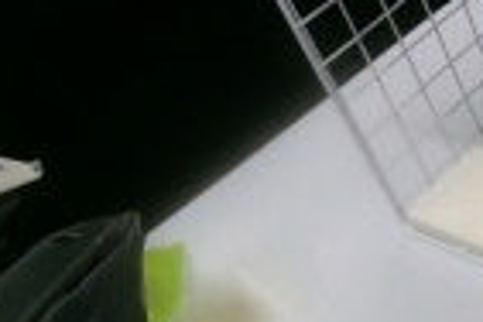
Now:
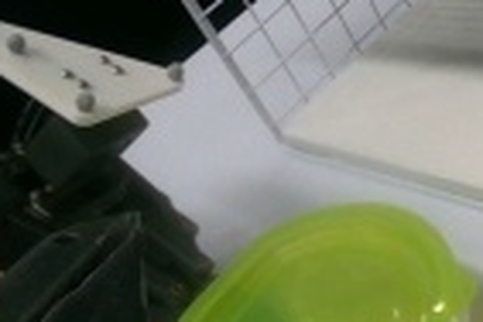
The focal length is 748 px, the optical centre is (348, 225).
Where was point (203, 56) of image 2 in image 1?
[324, 119]
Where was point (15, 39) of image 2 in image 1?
moved
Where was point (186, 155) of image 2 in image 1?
[308, 222]
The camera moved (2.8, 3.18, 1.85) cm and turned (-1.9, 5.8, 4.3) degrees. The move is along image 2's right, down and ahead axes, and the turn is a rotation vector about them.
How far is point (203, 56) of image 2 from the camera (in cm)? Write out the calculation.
Match in image 1: (324, 119)
Lens distortion: small
Without the rotation = (324, 119) rotated by (1.9, -5.8, -4.3) degrees = (238, 97)
Parallax in y = 97 − 56 = 41 px
Pixels from centre = 97 − 225 = -128 px
Depth = (focal length × move down − pixels from centre × move ahead) ÷ parallax = (748 × 3.18 − (-128) × 1.85) ÷ 41 = (2378.64 − (-236.8)) ÷ 41 = 2615.44 ÷ 41 = 63.8 cm
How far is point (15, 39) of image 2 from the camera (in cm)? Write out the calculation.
Match in image 1: it moved, so can't triangulate
Depth ≈ 27.1 cm
